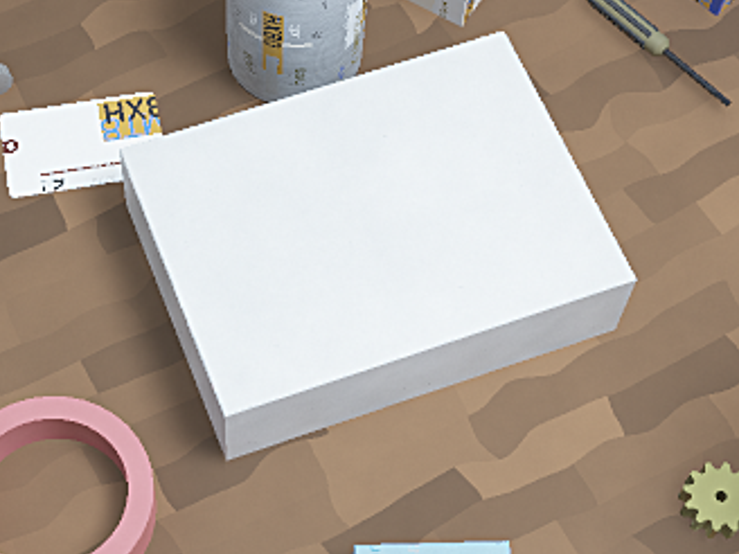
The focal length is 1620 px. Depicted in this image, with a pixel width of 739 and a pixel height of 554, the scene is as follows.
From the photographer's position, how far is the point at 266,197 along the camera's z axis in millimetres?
804

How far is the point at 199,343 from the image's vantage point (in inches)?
30.00

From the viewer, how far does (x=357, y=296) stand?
78.0 centimetres

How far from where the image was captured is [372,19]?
0.929 m

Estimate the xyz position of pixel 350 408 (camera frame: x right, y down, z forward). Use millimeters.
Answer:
(-9, 65, 794)

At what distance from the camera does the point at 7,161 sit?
2.848ft

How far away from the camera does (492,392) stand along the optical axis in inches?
32.21

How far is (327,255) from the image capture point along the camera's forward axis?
79.0 centimetres

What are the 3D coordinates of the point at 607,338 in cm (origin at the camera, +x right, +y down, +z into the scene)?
(12.1, 3.2, 83.7)

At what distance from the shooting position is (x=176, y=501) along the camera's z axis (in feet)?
2.554

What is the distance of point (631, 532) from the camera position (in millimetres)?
786

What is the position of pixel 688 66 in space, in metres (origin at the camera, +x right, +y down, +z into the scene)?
(0.173, -0.114, 0.914)
